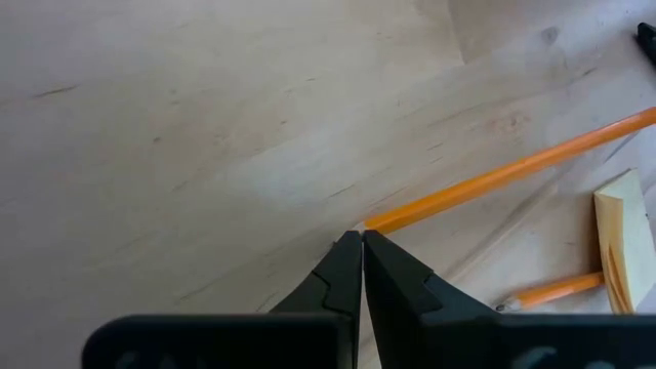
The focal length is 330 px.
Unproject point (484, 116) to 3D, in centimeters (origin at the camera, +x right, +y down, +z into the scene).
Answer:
(6.6, -3.1, 14.2)

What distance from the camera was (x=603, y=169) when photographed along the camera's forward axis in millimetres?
197

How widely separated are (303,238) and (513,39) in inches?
5.14

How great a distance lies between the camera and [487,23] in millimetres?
139

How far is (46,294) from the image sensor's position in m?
0.073

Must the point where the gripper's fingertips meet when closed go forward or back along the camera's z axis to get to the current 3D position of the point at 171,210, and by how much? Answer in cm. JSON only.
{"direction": "back", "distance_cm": 2.4}

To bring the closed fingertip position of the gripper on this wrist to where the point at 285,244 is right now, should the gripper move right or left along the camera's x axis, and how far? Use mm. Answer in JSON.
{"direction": "left", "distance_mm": 24}

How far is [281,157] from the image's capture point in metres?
0.099

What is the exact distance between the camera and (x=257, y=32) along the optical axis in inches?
3.73

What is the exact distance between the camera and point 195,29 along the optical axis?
87mm

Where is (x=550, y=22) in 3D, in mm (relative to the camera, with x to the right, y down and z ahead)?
(110, -83, 164)

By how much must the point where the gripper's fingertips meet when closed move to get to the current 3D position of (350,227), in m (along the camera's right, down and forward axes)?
(-0.004, -0.006, 0.002)

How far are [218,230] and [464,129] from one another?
10.4 centimetres

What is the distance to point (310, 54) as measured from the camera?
0.103m

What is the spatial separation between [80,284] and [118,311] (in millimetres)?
11

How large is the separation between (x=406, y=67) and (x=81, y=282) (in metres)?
0.117

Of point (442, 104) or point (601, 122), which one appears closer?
point (442, 104)

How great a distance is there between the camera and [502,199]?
0.151 m

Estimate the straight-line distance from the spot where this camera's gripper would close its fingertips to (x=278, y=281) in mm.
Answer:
29

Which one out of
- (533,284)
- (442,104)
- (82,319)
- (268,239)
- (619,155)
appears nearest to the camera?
(82,319)

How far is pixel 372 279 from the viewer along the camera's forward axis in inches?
3.41

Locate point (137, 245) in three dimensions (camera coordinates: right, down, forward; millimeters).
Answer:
(-48, 14, 82)

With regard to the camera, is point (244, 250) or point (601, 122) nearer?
point (244, 250)

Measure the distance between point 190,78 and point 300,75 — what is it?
0.105ft

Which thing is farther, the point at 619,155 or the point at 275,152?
the point at 619,155

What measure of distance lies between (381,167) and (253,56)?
0.055 metres

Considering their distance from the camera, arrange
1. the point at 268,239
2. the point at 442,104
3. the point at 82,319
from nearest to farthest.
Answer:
the point at 82,319 → the point at 268,239 → the point at 442,104
